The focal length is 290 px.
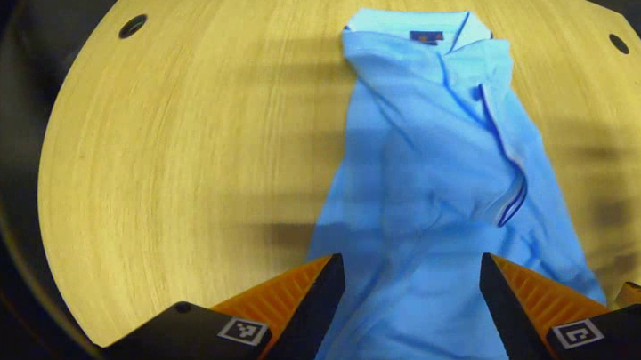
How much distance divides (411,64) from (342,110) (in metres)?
0.088

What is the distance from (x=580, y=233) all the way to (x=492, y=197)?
12.1 centimetres

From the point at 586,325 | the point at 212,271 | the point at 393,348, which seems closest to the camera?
the point at 586,325

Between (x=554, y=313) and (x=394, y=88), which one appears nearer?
(x=554, y=313)

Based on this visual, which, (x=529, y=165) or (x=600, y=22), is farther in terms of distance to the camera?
(x=600, y=22)

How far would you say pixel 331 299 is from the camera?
0.136 m

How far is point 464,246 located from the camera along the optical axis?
0.208 metres

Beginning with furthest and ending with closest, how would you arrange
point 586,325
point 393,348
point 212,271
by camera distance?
point 212,271 → point 393,348 → point 586,325

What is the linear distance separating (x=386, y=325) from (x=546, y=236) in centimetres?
16.8

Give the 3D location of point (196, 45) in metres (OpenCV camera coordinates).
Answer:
(-0.175, -0.178, 0.304)

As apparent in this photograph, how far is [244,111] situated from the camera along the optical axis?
0.274 metres

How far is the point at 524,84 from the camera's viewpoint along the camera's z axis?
0.792 feet

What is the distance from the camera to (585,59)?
23.6cm

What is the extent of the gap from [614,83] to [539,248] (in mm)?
326

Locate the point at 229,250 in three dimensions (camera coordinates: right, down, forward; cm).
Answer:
(-8.5, 7.1, 24.1)

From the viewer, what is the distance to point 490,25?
26.6 centimetres

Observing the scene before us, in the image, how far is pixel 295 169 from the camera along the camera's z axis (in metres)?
0.252

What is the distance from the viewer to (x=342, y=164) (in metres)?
0.246

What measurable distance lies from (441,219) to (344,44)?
0.724ft

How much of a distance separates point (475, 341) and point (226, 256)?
0.231m

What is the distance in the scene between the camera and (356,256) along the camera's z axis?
0.734 feet

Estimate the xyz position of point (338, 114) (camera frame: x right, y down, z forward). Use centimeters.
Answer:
(1.6, -6.9, 26.0)

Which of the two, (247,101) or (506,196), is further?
(247,101)
